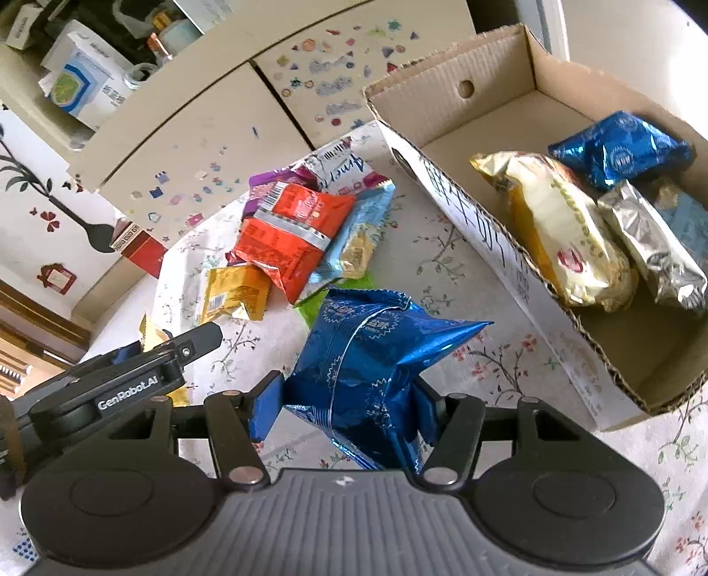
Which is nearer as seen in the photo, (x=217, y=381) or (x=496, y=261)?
(x=496, y=261)

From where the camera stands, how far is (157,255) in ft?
2.126

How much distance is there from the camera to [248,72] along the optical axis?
0.284 m

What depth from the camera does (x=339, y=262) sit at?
0.236 metres

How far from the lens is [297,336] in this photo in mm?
254

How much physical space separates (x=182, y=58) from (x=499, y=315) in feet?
1.262

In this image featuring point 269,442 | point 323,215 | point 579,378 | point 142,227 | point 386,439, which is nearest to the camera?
point 386,439

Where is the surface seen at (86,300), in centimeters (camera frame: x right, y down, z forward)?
(-106.2, -0.8, 104.6)

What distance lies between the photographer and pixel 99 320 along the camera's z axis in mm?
1112

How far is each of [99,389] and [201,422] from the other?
0.074 meters

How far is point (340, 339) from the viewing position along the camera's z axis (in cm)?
12.5

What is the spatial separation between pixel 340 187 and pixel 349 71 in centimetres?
16.2

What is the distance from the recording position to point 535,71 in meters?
0.232

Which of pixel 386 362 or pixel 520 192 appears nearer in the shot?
pixel 386 362

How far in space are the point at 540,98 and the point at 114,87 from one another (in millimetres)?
474

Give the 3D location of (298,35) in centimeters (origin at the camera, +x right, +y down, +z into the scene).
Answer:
(-5.0, -28.4, 26.3)

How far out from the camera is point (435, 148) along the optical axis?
270 millimetres

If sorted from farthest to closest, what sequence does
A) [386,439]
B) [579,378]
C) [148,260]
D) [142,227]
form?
1. [148,260]
2. [142,227]
3. [579,378]
4. [386,439]

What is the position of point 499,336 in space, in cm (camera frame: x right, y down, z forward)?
(9.4, 2.0, 18.4)

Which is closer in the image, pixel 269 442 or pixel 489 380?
pixel 489 380

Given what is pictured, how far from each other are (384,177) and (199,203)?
0.861ft

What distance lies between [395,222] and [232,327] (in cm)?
17.3

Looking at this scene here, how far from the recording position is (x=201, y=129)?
0.322 m
